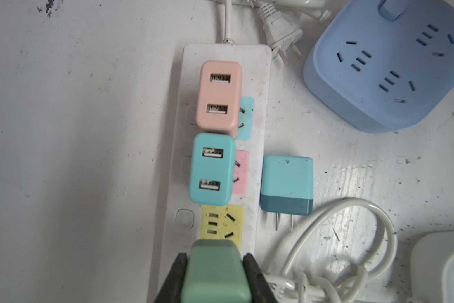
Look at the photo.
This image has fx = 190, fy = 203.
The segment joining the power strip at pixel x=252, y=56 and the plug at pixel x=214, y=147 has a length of 9.1 cm.
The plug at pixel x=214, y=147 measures 2.5 cm across.
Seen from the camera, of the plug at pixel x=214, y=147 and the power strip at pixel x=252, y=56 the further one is the power strip.
